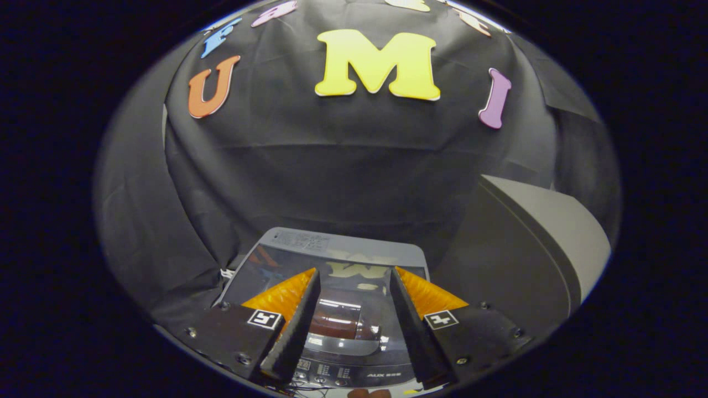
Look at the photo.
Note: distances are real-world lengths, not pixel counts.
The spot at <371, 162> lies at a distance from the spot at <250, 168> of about 45.0 centimeters.
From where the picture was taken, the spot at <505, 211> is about 16.3 centimeters away.
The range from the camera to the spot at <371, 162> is 54.4 centimeters.
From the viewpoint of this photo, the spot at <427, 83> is 37.4 centimeters away.
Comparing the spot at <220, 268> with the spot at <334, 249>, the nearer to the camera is the spot at <334, 249>.
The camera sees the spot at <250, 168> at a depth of 57.2 centimeters.
